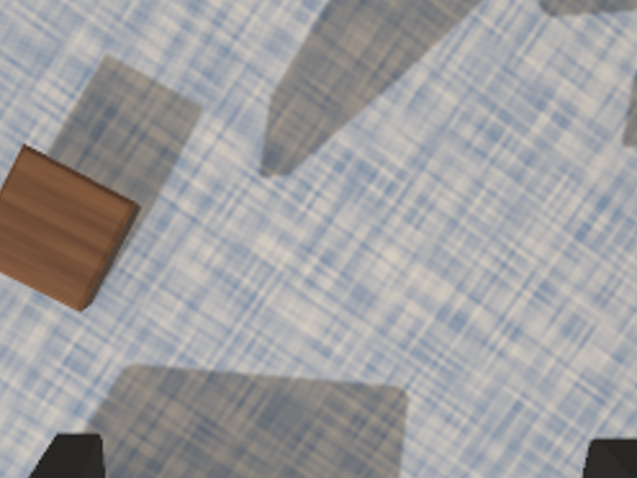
How far is it from pixel [568, 332] over to the cube at [55, 230]? ~106 mm
Depth to pixel [514, 301], please. ~164 mm
Let me know the depth of the cube at [55, 230]. ~126 mm
Camera-to-pixel [96, 158] range? ~148 mm
Say how much deeper pixel [147, 222] sits than pixel [106, 232]. ~22 mm
Checking: how far is pixel [106, 232] from pixel [88, 286]? ~10 mm
Which is closer: pixel [568, 332], pixel [88, 286]? pixel [88, 286]
Distance of pixel [581, 402] from the lens? ~166 mm
